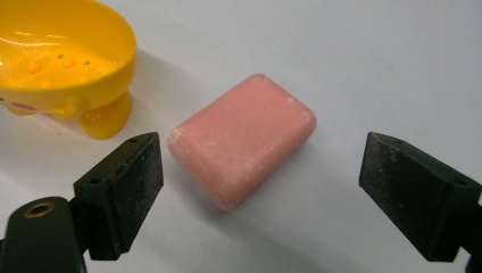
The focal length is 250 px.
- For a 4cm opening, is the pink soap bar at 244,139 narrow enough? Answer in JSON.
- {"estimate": false}
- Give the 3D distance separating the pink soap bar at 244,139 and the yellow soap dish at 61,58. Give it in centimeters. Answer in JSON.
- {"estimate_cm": 13.7}
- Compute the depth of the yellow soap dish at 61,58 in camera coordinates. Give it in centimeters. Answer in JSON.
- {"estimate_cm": 16.4}
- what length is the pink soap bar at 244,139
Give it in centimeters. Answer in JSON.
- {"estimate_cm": 7.5}
